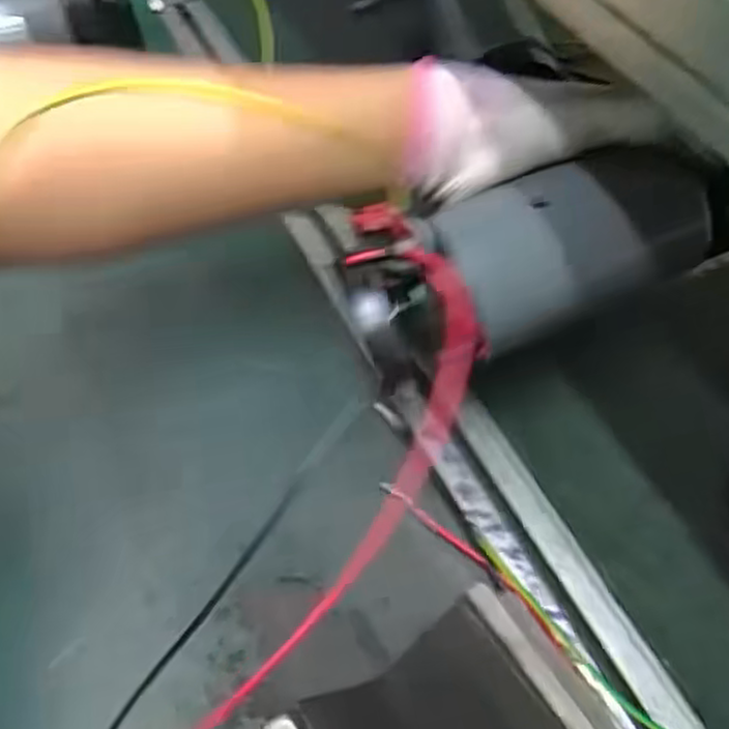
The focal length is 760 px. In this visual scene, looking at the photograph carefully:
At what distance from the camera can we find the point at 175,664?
365mm

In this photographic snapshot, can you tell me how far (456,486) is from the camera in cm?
41.2

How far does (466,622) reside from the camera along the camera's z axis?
0.296 meters

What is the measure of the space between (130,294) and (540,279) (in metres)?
0.251

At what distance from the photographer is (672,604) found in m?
0.380

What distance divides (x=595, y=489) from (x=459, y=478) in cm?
7.5

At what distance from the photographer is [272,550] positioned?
395mm

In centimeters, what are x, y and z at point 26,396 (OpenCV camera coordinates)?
(-19.5, 1.8, 44.3)

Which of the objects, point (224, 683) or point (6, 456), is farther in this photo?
point (6, 456)

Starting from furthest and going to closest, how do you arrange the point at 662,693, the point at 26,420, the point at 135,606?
the point at 26,420 > the point at 135,606 > the point at 662,693

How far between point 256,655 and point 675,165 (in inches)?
12.49

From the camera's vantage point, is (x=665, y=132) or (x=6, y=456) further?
(x=6, y=456)

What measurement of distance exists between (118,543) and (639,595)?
0.895 ft

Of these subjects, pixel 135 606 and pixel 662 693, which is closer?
pixel 662 693

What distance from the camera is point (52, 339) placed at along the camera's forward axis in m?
0.456

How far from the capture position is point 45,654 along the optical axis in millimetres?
370

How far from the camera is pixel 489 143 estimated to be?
15.08 inches

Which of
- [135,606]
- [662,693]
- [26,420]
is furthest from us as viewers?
[26,420]

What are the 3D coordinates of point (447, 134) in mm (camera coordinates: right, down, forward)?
(42, -115, 380)

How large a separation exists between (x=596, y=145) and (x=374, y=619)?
0.855 feet

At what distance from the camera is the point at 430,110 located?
376 millimetres

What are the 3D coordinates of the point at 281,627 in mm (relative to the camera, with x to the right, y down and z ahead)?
(-41, 129, 374)

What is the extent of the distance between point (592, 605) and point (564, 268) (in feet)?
0.554
